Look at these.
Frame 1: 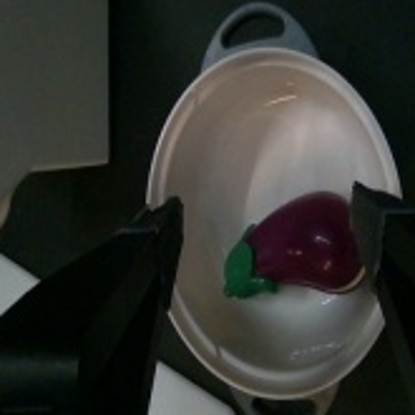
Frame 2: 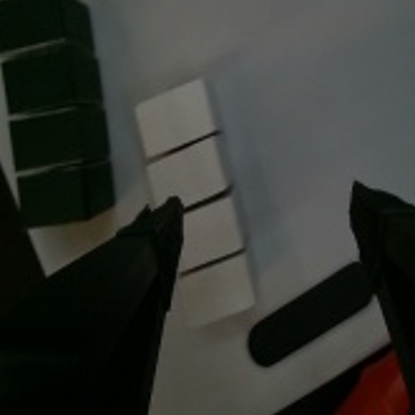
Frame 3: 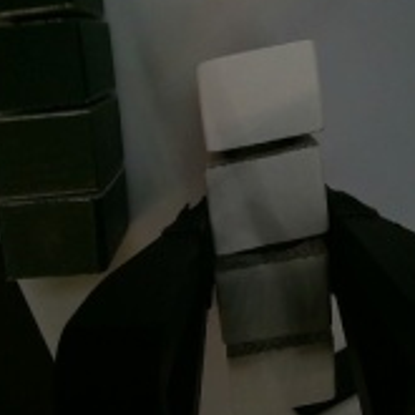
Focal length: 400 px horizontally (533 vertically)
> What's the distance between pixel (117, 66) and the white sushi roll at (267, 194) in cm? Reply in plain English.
Looks like 9.1 centimetres.
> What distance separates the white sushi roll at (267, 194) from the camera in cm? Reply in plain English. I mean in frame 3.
The camera is 10.6 centimetres from the white sushi roll at (267, 194).
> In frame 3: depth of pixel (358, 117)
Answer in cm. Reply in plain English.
That's 16.8 centimetres.
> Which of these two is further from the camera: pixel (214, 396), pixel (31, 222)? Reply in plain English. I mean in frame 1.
Farther: pixel (31, 222)
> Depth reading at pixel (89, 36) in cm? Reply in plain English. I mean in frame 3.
It's 13.8 centimetres away.
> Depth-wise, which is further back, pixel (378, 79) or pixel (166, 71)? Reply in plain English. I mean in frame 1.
Pixel (166, 71) is the more distant one.
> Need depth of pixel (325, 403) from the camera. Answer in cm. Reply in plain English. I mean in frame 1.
About 22.1 centimetres from the camera.
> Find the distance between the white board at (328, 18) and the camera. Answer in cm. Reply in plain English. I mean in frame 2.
Around 21.4 centimetres.
